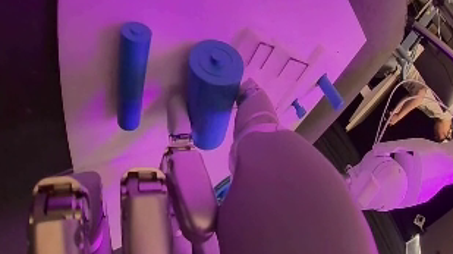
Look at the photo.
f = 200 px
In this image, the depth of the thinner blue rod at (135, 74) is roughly 0.083 metres.
